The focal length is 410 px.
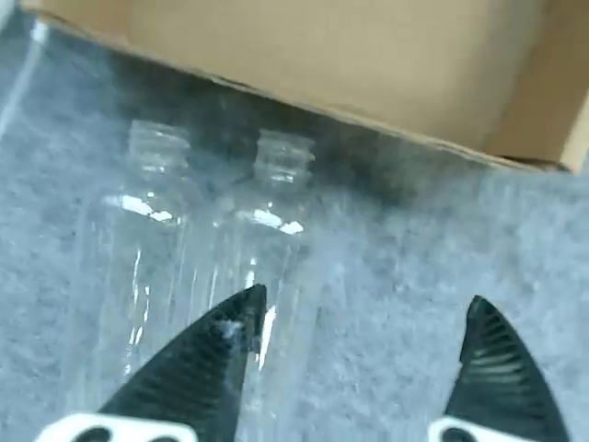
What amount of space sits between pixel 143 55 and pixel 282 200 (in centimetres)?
6.6

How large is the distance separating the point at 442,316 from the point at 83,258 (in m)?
0.14

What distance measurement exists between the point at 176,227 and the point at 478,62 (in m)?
0.12

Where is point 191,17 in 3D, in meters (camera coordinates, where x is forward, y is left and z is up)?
(0.149, 0.040, 0.073)

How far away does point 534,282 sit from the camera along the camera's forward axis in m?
0.15

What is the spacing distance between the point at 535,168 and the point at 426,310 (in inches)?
2.70

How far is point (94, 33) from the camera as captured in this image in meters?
0.12

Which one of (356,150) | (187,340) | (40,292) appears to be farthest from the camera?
(40,292)

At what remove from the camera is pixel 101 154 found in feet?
0.52

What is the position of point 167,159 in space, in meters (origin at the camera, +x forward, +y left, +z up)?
(0.158, 0.052, 0.023)

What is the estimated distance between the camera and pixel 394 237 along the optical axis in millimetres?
154

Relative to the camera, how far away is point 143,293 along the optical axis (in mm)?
167

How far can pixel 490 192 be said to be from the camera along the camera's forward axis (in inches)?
5.83

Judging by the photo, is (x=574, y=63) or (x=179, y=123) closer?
(x=574, y=63)

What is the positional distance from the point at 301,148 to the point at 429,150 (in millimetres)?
46

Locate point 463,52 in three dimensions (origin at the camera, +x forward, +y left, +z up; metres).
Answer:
(0.141, -0.054, 0.058)

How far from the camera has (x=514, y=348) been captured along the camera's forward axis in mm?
95

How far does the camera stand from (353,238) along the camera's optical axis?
15.5 cm

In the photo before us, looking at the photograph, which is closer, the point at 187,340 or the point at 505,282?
the point at 187,340

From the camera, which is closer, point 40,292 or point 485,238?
point 485,238

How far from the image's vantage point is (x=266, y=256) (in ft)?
0.52

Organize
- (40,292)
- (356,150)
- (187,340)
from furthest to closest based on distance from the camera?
(40,292), (356,150), (187,340)
